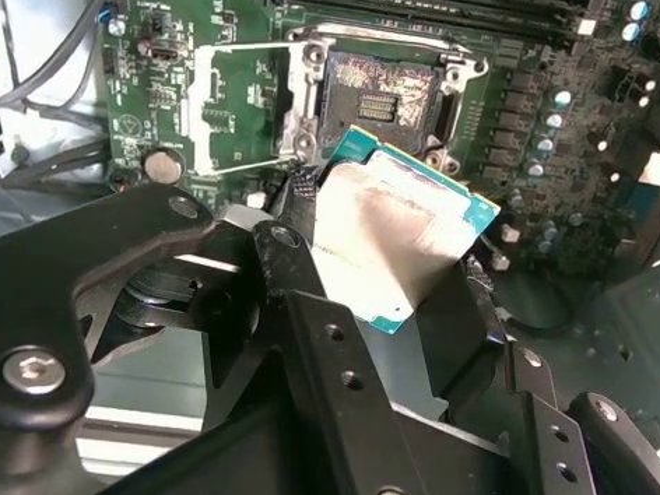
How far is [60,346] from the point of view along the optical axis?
0.068m

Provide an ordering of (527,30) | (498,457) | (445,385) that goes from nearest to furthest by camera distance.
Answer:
(498,457) < (445,385) < (527,30)

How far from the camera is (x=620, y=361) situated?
0.271 meters

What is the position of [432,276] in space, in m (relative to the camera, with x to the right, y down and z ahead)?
(0.027, 0.007, 0.143)

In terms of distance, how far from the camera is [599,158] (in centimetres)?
30.7

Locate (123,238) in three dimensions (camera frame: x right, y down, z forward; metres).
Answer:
(-0.034, -0.001, 0.091)

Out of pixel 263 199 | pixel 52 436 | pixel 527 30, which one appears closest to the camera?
pixel 52 436

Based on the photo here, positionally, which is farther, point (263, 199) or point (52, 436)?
point (263, 199)

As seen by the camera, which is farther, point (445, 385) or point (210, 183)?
point (210, 183)

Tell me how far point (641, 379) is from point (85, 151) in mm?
320

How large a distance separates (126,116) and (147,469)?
0.274 meters

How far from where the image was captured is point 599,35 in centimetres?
27.2

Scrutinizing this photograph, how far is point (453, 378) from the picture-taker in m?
0.123

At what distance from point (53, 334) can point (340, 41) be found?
9.49 inches

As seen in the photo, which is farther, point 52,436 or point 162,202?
point 162,202

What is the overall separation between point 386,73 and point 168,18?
110 millimetres

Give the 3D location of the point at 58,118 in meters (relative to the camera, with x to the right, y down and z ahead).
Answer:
(-0.155, -0.074, 0.322)

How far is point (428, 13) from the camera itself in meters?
0.270

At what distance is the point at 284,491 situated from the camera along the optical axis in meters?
0.067

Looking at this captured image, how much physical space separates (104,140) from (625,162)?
29.2cm

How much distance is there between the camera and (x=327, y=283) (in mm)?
146

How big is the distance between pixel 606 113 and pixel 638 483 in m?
0.248

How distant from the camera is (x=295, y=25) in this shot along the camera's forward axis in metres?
0.276
